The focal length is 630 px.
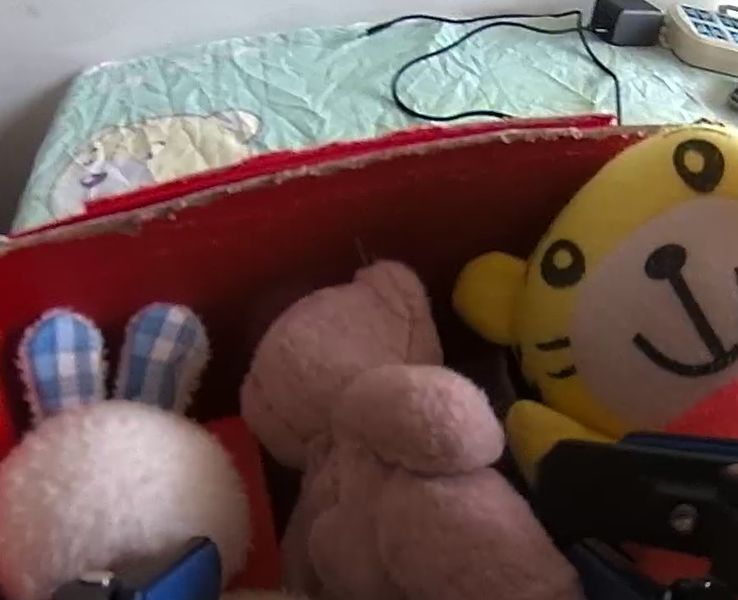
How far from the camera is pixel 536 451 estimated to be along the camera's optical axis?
0.581ft

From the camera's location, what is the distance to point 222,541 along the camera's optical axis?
0.497 ft

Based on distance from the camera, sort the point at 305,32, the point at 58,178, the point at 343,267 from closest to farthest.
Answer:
the point at 343,267 → the point at 58,178 → the point at 305,32

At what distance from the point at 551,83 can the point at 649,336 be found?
37.9 centimetres

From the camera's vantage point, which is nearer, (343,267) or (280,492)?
(280,492)

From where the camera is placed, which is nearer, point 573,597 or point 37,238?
point 573,597

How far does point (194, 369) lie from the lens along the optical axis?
212 mm

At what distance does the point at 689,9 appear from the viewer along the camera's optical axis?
0.541 m

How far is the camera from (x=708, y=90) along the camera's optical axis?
0.495 meters

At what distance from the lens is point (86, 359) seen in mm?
197

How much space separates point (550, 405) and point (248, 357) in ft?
0.381

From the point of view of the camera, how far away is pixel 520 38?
53.4cm

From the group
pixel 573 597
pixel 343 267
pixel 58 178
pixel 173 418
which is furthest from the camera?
pixel 58 178

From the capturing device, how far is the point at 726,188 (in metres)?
0.158

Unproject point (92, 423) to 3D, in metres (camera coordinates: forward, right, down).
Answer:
(0.150, -0.072, 0.030)

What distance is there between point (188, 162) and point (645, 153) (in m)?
0.312

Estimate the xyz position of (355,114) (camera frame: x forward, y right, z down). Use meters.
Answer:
(0.443, -0.010, -0.134)

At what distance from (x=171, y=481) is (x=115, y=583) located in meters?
0.051

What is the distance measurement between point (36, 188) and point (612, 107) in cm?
43.5

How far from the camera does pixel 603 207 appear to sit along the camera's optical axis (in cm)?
18.3

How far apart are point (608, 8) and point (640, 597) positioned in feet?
1.868

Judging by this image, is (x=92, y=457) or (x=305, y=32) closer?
(x=92, y=457)

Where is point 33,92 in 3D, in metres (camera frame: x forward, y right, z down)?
(0.527, -0.322, -0.210)
